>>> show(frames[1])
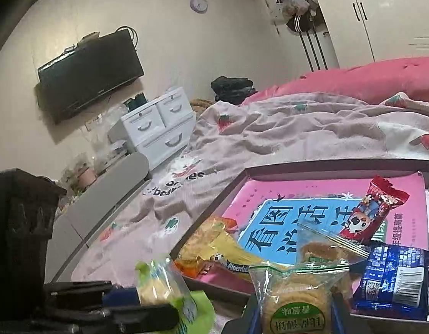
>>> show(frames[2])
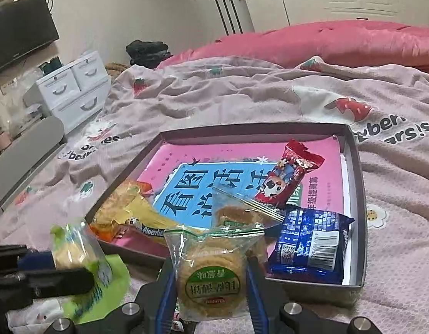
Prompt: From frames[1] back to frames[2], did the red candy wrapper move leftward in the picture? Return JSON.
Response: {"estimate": "yes"}

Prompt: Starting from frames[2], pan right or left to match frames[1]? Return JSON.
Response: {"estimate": "left"}

